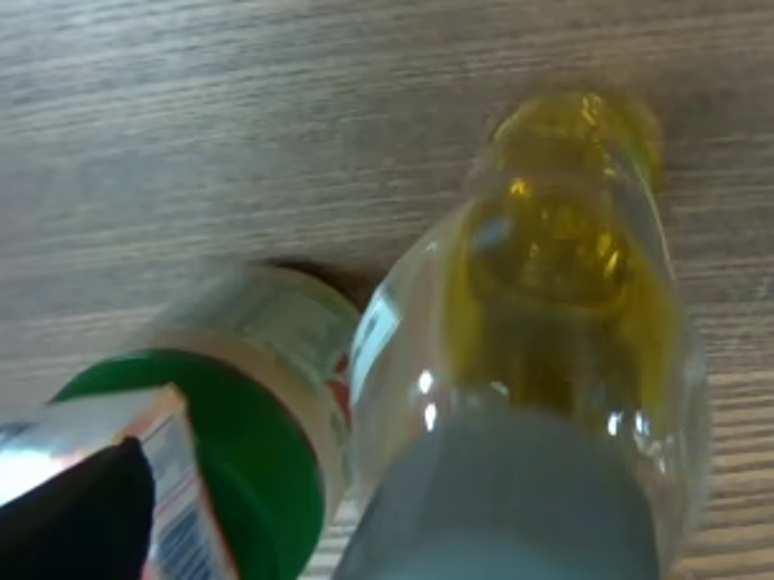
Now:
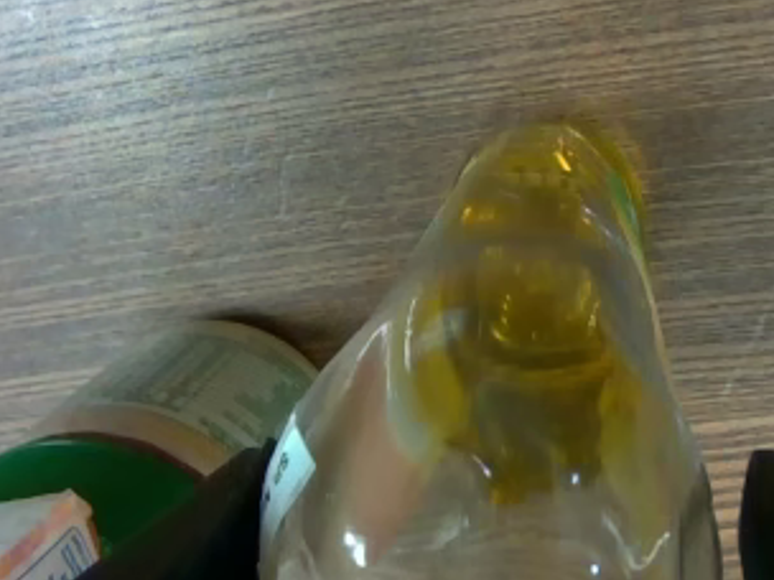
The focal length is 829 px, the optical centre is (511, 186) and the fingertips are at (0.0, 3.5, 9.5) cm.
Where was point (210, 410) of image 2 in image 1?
[273, 338]
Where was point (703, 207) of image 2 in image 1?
[717, 177]
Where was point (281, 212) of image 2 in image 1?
[334, 169]
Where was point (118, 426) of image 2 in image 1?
[196, 345]
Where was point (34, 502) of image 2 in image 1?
[140, 392]
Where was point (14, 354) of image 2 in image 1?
[84, 292]
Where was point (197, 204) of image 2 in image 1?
[258, 160]
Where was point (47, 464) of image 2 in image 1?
[137, 371]
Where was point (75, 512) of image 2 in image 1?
[175, 403]
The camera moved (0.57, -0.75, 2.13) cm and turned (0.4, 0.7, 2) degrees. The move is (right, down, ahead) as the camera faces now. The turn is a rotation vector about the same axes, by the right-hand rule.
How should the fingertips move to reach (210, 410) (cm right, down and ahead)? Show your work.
Match in image 1: (273, 338)
Lens distortion: small
Without the rotation = (273, 338) rotated by (-0.4, -0.7, -2) degrees = (267, 353)
Shift in x = 267 - 210 = 57 px
Pixels from centre = 267 - 511 = -244 px
Depth = (focal length · move right - pixels from centre · move ahead) / shift = (829 · 0.57 - (-244) · 2.13) / 57 = (472.53 - (-519.72)) / 57 = 992.25 / 57 = 17.4 cm
Right of the camera = (x - centre x) · depth / focal length = (210 - 511) · 17.4 / 829 = -6.3 cm
Down from the camera = (y - centre y) · depth / focal length = (410 - 186) · 17.4 / 829 = 4.7 cm
From the fingertips = (right, down, depth) - fingertips = (-6.3, 4.7, 17.4) - (0.0, 3.5, 9.5) = (-6.3, 1.2, 7.9) cm
Would the fingertips close on that exact spot? no
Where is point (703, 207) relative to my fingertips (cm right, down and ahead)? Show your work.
Match in image 1: (717, 177)
Lens distortion: small
Without the rotation = (717, 177) rotated by (-0.4, -0.7, -2) degrees = (706, 176)
Shift in y = 176 - 207 = -31 px
Pixels from centre = 176 - 186 = -10 px
Depth = (focal length · move down - pixels from centre · move ahead) / shift = (829 · (-0.75) - (-10) · 2.13) / (-31) = (-621.75 - (-21.3)) / (-31) = -600.45 / (-31) = 19.4 cm
Right of the camera = (x - centre x) · depth / focal length = (703 - 511) · 19.4 / 829 = 4.5 cm
Down from the camera = (y - centre y) · depth / focal length = (207 - 186) · 19.4 / 829 = 0.5 cm
From the fingertips = (right, down, depth) - fingertips = (4.5, 0.5, 19.4) - (0.0, 3.5, 9.5) = (4.5, -3.0, 9.9) cm
Would the fingertips close on that exact spot? no
